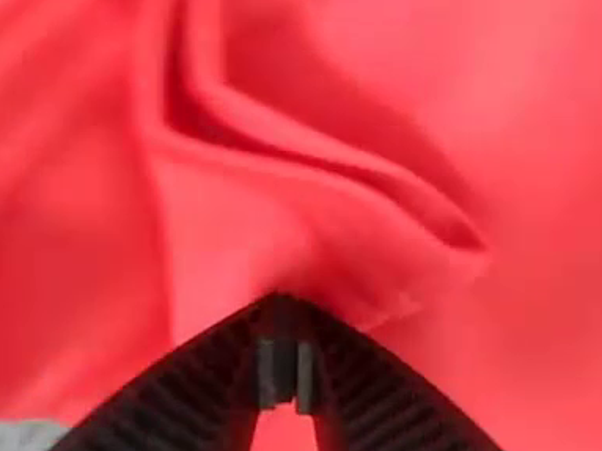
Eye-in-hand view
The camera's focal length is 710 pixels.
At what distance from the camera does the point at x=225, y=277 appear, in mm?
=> around 135 mm
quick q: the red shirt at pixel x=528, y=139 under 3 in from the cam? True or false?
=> false
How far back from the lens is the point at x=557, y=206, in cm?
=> around 12.7 cm
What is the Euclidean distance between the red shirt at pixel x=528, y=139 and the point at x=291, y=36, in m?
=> around 0.044 m
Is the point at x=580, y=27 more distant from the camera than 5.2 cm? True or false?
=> true
